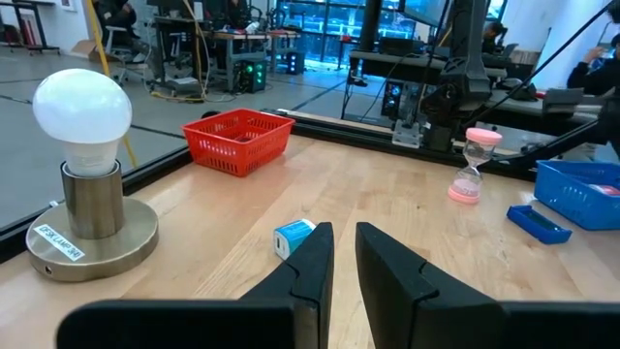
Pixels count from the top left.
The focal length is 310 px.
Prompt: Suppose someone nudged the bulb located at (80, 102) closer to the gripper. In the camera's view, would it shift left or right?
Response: right

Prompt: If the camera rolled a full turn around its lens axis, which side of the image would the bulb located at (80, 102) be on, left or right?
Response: left

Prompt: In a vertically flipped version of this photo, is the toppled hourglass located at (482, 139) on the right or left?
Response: right

